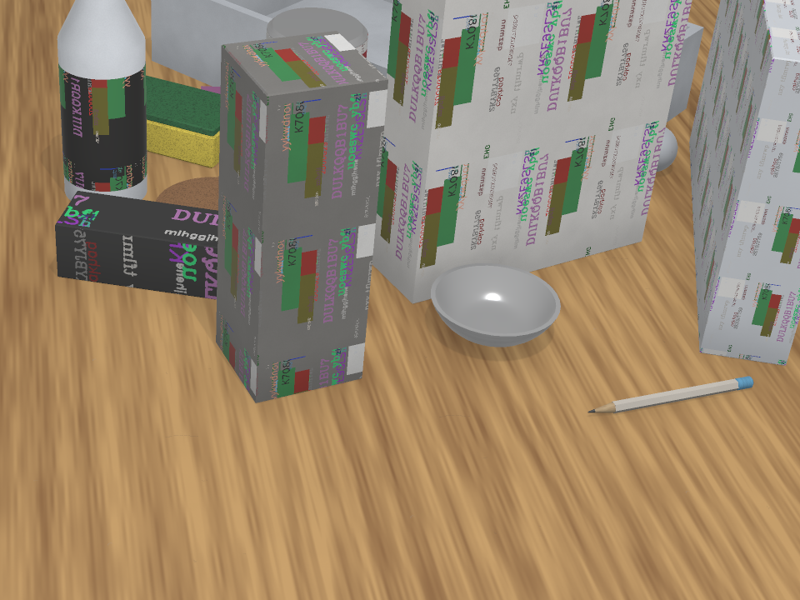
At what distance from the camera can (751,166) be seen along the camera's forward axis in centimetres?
86.3

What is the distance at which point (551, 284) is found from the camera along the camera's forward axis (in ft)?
3.26

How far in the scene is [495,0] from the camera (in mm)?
860

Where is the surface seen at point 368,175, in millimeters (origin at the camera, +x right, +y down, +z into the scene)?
(-17, -69, 803)

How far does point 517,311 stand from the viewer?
0.95 m

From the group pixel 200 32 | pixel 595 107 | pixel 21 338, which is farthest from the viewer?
pixel 200 32

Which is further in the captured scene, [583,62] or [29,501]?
[583,62]

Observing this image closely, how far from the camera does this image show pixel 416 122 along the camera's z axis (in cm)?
90.0

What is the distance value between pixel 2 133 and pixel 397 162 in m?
0.35

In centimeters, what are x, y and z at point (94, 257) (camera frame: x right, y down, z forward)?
(-19.8, -2.8, 93.6)

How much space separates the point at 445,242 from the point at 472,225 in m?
0.02

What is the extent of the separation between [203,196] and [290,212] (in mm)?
267

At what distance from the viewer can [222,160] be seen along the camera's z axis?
82.7 centimetres

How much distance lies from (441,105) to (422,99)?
0.01 m

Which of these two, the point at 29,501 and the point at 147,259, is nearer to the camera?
the point at 29,501

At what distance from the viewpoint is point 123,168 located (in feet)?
3.32

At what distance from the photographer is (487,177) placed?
933 millimetres
